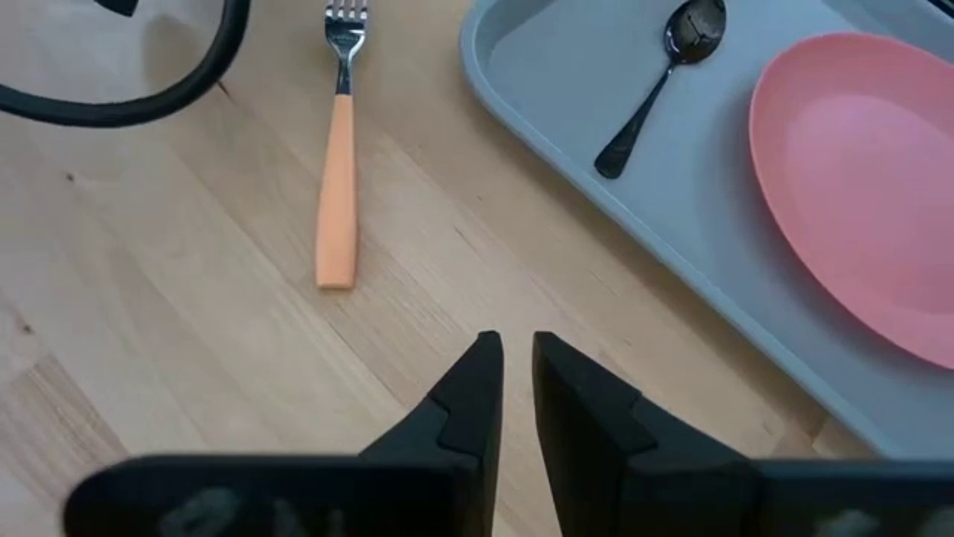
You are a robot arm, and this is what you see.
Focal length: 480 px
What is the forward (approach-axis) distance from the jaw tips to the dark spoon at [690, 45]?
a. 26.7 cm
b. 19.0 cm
a.
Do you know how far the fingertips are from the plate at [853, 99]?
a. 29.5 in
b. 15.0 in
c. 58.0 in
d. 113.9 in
b.
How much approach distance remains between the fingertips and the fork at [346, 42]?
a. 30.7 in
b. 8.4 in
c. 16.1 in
b.
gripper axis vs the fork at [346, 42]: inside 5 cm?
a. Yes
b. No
b.
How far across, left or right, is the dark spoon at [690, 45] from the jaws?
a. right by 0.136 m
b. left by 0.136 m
a.
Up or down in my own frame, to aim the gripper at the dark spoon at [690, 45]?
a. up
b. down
a.
